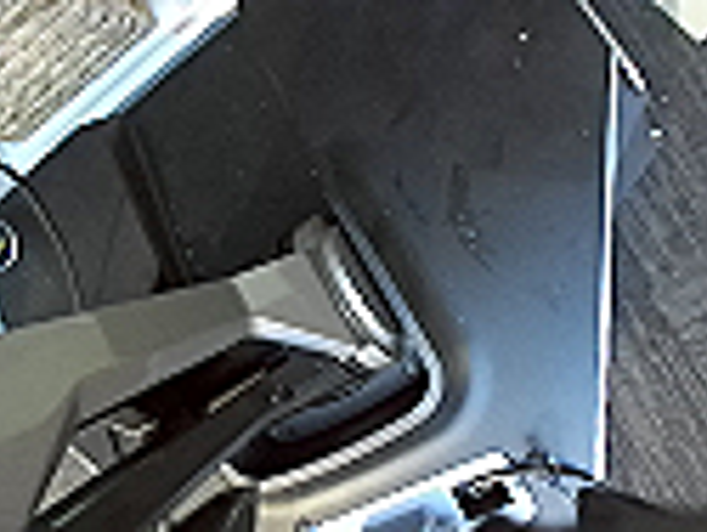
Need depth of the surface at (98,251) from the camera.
20 inches
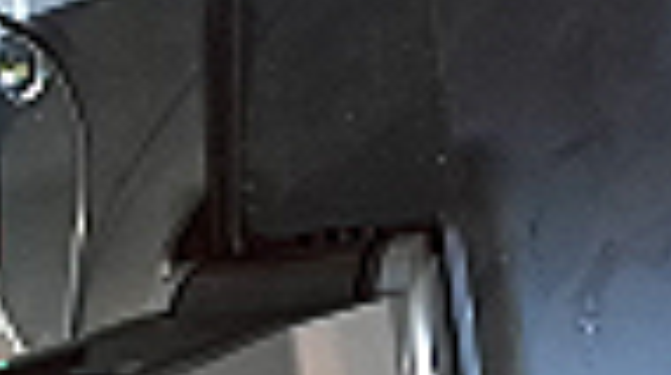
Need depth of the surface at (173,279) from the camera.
16 inches
